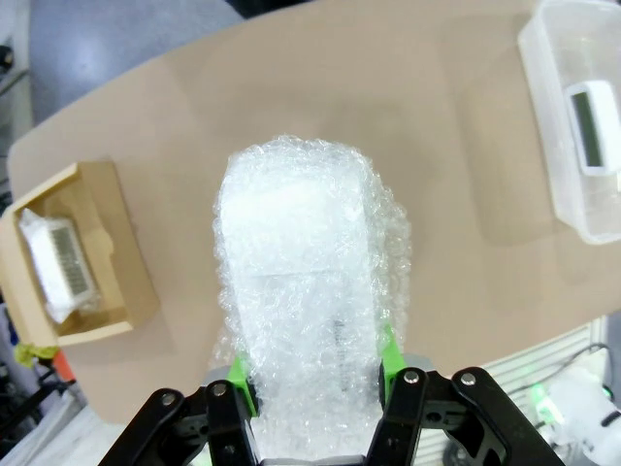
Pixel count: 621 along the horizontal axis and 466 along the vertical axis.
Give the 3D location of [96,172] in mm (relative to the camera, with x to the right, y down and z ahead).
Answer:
(-311, -94, 428)

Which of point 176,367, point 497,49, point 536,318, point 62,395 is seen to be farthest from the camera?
point 62,395

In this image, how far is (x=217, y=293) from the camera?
0.504 meters

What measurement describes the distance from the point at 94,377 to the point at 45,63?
1.751 m

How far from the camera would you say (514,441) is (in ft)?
0.246

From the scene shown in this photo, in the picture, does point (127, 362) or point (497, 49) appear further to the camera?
point (127, 362)

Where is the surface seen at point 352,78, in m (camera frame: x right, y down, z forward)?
(0.049, -0.214, 0.436)

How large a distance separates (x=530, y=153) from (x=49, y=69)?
2.068m

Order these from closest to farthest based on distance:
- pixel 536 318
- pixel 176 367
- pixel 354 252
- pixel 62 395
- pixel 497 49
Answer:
pixel 354 252
pixel 497 49
pixel 536 318
pixel 176 367
pixel 62 395

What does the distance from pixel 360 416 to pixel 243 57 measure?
46.2 cm

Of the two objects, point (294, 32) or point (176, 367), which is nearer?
point (294, 32)

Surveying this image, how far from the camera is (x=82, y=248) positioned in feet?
1.648

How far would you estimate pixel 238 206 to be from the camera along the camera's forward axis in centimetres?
11.2

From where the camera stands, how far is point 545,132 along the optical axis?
406mm

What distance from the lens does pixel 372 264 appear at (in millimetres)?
115

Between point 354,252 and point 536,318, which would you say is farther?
point 536,318

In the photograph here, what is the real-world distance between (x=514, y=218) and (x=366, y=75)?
11.48 inches

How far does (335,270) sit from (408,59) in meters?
0.419

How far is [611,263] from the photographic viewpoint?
17.92 inches

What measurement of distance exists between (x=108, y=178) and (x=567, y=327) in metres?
0.776

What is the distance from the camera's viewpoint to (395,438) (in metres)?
0.084

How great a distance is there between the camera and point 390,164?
1.494 feet

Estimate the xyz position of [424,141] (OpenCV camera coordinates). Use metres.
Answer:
(0.146, -0.131, 0.446)
